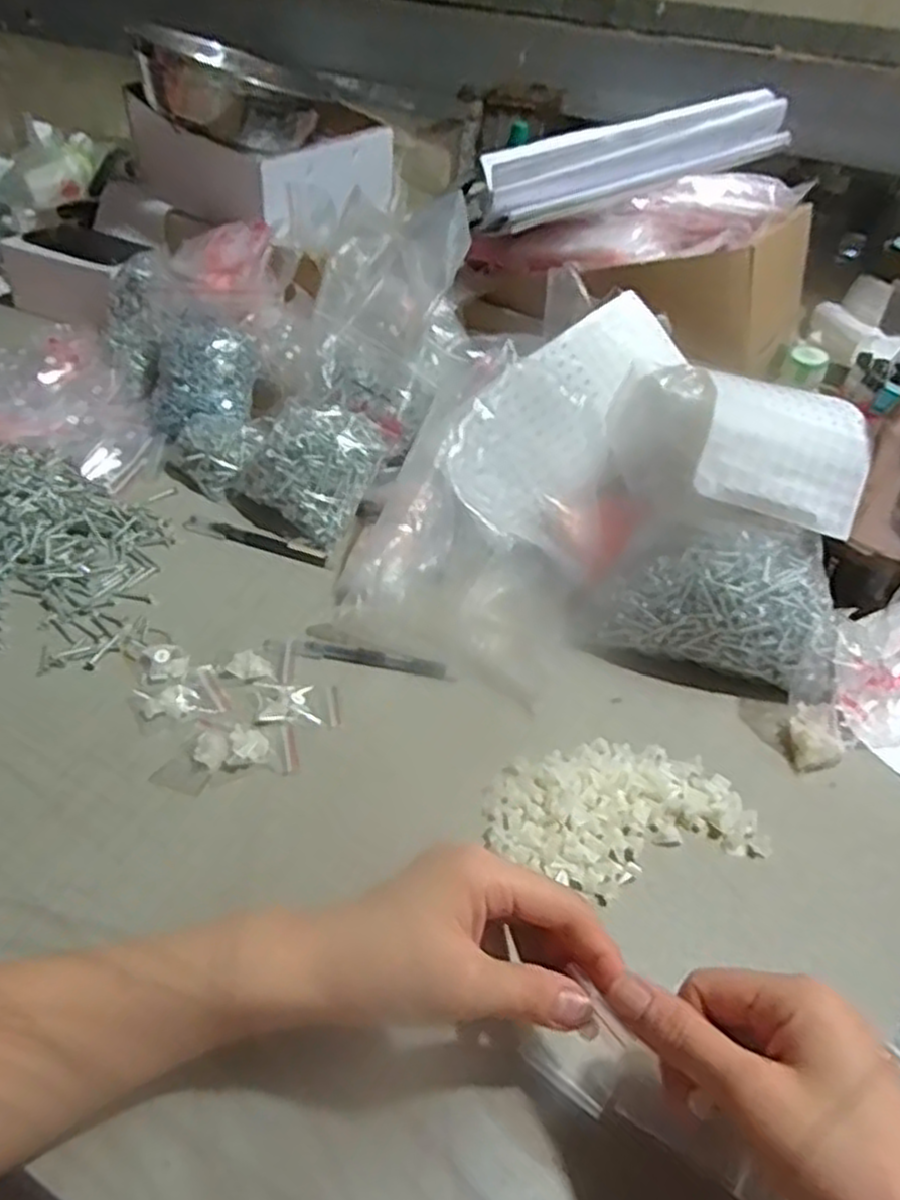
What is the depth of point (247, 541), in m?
0.644
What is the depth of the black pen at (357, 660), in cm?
55.2
